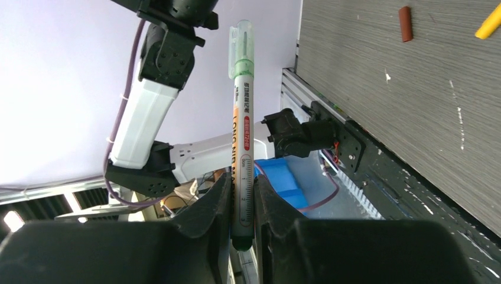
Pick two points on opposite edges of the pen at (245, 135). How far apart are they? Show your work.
Physical span ≈ 1.1 cm
Endpoints: (232, 135), (253, 135)
Apparent span = 253 - 232 = 21 px
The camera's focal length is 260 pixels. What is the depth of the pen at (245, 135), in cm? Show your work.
Depth = focal length · physical span / apparent span = 260 · 1.1 / 21 = 13.6 cm
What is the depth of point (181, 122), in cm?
78.5
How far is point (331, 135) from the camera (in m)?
0.516
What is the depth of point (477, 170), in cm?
27.5
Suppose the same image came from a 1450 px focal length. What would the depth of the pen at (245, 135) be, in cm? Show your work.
Depth = focal length · physical span / apparent span = 1450 · 1.1 / 21 = 76.0 cm
